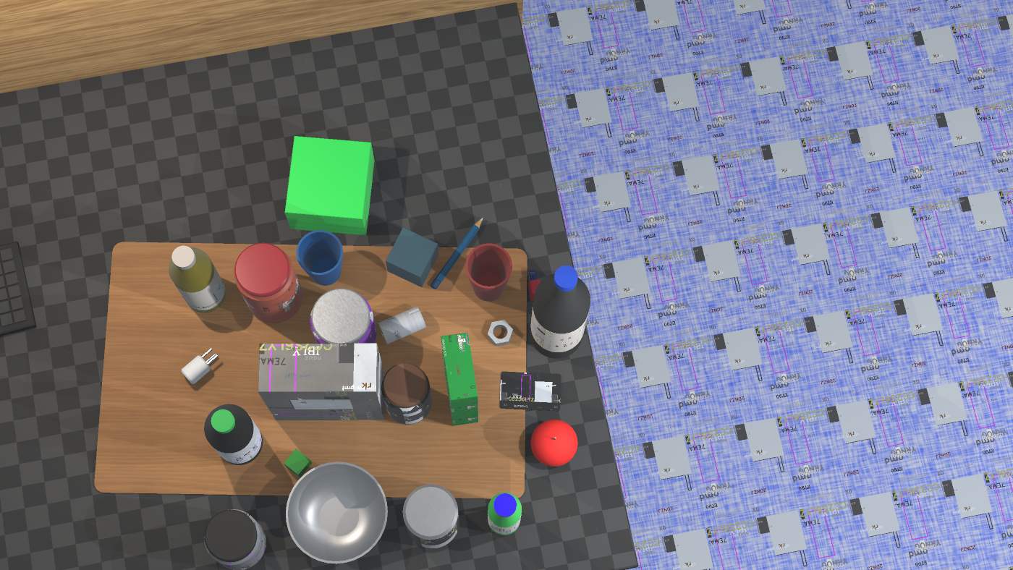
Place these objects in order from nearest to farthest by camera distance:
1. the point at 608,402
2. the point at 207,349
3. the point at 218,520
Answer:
the point at 218,520 → the point at 207,349 → the point at 608,402

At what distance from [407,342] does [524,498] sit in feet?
0.918

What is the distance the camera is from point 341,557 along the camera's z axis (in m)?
2.332

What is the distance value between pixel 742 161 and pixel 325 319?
3.813 feet

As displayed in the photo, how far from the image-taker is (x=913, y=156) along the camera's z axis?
3.236m

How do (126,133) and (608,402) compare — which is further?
(608,402)

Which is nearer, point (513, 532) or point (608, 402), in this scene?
point (513, 532)

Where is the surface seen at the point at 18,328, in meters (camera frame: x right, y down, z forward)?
(-0.696, 0.061, 2.427)

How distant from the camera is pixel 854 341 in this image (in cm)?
313.9

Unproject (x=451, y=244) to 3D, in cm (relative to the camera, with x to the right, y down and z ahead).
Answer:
(-8.0, -6.0, 248.2)

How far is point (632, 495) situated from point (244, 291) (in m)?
1.017

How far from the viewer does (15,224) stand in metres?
2.482

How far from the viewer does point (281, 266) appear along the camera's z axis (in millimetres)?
2310

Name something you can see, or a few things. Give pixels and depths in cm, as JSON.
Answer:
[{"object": "bowl", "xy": [336, 512], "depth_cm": 237.0}, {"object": "card", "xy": [530, 390], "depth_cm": 242.3}]

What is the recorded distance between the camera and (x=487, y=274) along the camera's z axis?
2464 mm

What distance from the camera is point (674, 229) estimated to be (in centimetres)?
319.2

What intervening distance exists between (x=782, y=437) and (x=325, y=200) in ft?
3.579

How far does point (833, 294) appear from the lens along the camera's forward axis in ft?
10.375
